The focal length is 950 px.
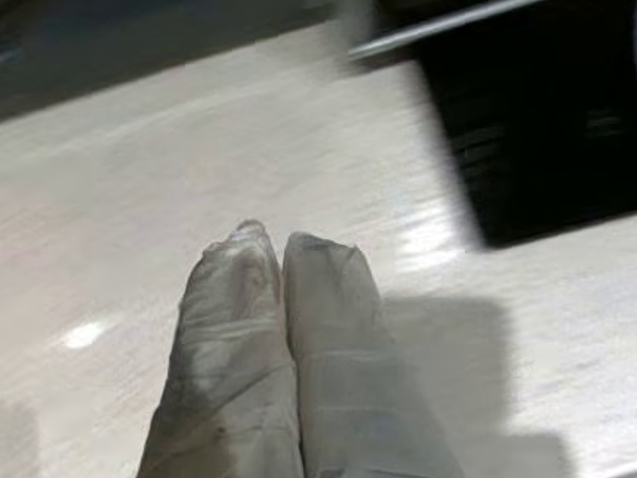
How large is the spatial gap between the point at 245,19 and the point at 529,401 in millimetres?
192

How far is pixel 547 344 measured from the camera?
15.39 inches

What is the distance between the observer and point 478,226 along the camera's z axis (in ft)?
1.34

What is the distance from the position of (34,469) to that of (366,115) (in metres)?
0.20

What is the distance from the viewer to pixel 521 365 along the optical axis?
1.271 feet

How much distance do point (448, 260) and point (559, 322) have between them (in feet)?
0.17

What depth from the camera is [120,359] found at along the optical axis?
375 millimetres

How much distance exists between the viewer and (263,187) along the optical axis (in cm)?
40.3

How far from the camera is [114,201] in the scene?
0.39 meters

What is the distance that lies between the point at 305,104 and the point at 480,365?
0.435 ft

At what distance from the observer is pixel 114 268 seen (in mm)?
386

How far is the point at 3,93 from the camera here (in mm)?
386

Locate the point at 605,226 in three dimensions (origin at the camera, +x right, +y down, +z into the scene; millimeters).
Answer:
(116, -4, 410)

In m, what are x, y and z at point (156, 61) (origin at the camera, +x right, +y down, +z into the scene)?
(-0.070, -0.075, 0.404)

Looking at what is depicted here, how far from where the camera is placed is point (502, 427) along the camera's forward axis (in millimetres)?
377

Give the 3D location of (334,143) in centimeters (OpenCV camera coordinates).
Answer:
(0.5, -4.0, 41.3)

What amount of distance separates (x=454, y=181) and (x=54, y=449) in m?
0.20

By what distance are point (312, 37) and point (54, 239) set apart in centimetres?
14.4
